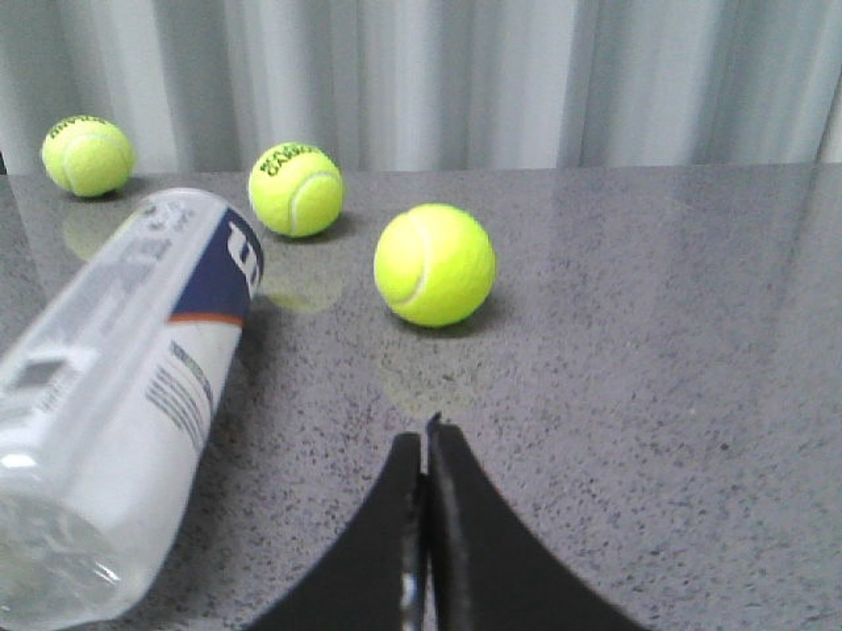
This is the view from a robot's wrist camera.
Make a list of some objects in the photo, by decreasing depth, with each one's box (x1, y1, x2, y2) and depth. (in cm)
- yellow tennis ball: [41, 116, 136, 197], 52.0 cm
- yellow tennis ball: [249, 142, 345, 237], 44.4 cm
- yellow tennis ball: [374, 204, 496, 327], 33.1 cm
- white and blue bottle: [0, 189, 263, 631], 19.6 cm

